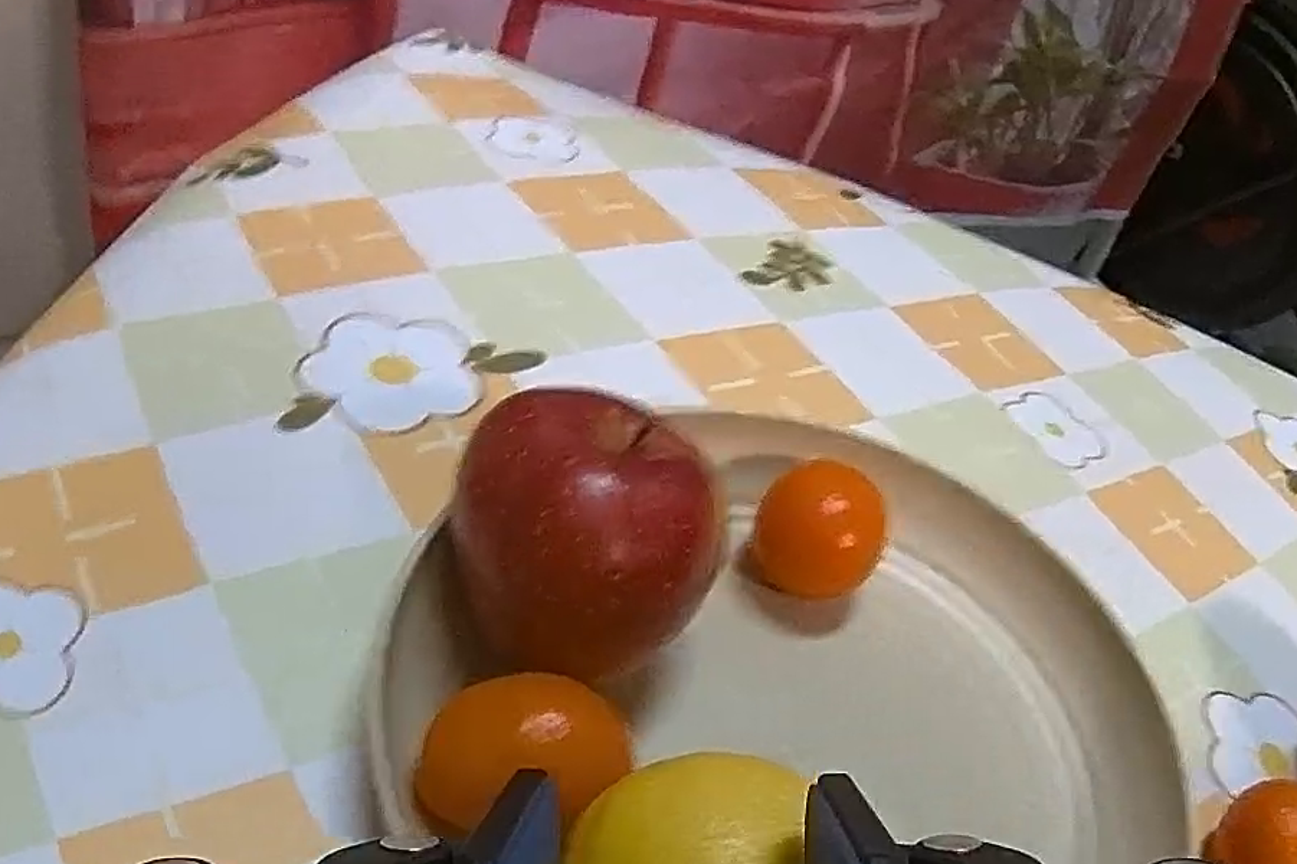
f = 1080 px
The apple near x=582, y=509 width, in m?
0.058
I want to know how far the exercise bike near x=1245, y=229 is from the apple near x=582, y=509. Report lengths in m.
1.390
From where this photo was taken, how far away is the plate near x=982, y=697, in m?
0.280
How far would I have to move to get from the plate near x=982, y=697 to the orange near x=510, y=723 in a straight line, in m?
0.137
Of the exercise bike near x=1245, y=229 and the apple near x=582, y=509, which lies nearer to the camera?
apple
